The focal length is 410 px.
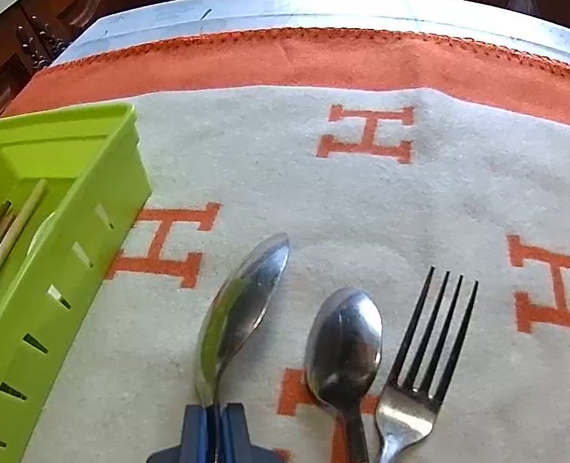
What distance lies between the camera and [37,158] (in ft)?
0.670

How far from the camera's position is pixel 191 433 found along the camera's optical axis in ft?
0.307

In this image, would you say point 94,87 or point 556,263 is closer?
point 556,263

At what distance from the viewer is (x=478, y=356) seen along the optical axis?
131mm

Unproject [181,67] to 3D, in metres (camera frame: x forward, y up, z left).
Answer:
(0.274, 0.121, 0.069)

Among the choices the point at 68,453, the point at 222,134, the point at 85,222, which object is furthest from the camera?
the point at 222,134

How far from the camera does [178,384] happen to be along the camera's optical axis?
13.4cm

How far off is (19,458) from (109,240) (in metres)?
0.101

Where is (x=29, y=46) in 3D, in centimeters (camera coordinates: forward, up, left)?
(44.9, 27.6, 33.0)

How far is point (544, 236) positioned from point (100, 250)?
0.196 meters

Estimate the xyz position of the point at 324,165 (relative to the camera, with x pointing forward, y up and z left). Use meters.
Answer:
(0.194, 0.031, -0.019)

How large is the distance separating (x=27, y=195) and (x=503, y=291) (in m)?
0.248

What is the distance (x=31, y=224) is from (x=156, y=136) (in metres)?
0.085

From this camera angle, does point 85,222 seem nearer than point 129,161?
Yes

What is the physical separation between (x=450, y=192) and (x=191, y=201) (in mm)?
120

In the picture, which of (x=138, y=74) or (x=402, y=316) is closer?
(x=402, y=316)

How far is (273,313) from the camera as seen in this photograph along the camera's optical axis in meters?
0.149

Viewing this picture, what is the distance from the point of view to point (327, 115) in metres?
0.217

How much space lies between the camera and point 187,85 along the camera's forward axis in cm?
25.6

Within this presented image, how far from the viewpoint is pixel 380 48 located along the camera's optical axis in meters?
0.262

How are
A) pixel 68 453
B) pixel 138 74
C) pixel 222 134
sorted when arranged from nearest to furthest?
pixel 68 453 → pixel 222 134 → pixel 138 74

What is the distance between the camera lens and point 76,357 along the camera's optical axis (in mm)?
144

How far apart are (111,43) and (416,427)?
1.284 ft
